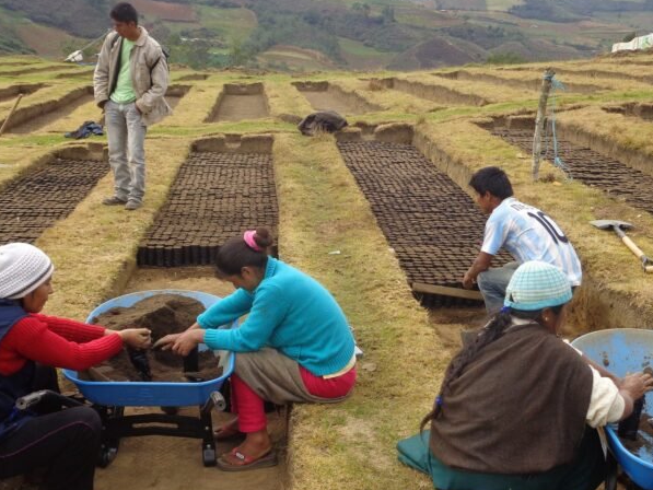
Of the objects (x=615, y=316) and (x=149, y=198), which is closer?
(x=615, y=316)

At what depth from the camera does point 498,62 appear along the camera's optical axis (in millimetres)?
41094

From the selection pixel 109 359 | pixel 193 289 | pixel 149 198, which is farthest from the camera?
pixel 149 198

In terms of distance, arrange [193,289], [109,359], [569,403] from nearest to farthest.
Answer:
[569,403], [109,359], [193,289]

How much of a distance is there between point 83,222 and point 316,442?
497cm

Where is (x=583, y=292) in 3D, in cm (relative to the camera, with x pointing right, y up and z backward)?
(232, -43, -607)

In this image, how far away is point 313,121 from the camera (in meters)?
13.6

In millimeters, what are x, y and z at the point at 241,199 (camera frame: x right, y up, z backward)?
(-1138, 599, -9237)

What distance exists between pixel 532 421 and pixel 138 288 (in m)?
4.69

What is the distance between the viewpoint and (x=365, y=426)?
377 centimetres

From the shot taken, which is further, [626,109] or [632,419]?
[626,109]

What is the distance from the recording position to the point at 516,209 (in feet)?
15.4

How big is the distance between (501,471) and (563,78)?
21466 millimetres

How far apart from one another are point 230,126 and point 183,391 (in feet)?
38.9

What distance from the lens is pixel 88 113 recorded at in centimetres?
1828

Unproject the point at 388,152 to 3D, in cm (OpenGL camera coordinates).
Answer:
(114, 167, -1255)

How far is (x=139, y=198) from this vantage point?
825 cm

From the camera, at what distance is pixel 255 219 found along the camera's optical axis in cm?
834

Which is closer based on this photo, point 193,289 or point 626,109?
point 193,289

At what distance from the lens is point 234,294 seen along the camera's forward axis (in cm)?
388

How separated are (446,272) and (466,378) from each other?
3.45 m

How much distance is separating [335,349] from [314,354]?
123 millimetres

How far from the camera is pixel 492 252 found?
468 centimetres
